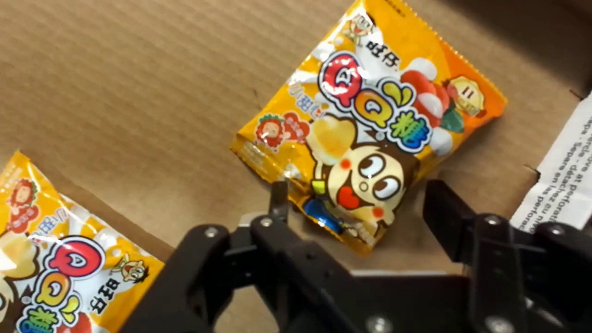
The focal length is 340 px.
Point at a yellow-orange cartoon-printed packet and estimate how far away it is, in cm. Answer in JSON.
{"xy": [379, 105], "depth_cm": 16.1}
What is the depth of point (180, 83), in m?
0.177
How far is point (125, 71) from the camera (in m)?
0.176
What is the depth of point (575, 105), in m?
0.180
